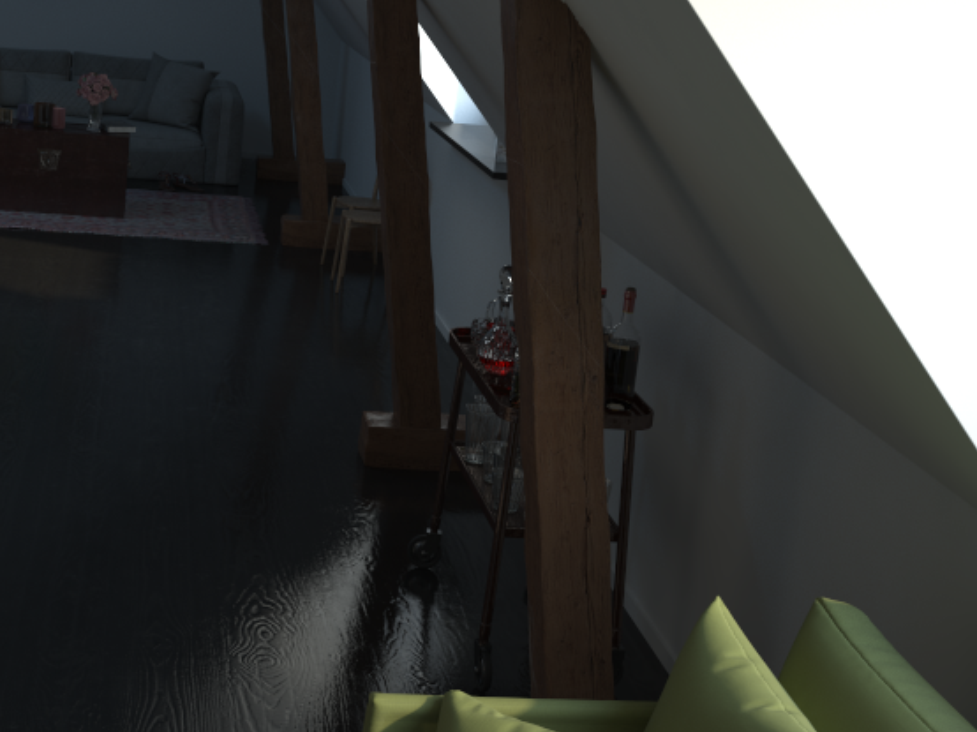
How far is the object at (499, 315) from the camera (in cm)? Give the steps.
Edge pixels: (501, 268), (507, 377)
Physical size ≈ 28.7 cm
Size in pixels = √((507 − 501)² + (377 − 268)²) = 109 px
Focal length ≈ 1560 px
Depth = focal length × physical size / size in pixels = 1560 × 28.7 / 109 = 410.8 cm
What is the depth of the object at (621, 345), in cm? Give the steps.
Edge pixels: (627, 288), (626, 400)
Physical size ≈ 28.0 cm
Size in pixels = √((627 − 626)² + (400 − 288)²) = 112 px
Depth = focal length × physical size / size in pixels = 1560 × 28.0 / 112 = 390.0 cm
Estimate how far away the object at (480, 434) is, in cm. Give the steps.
Edge pixels: (477, 395), (474, 464)
Physical size ≈ 19.2 cm
Size in pixels = √((477 − 474)² + (464 − 395)²) = 69 px
Depth = focal length × physical size / size in pixels = 1560 × 19.2 / 69 = 434.1 cm
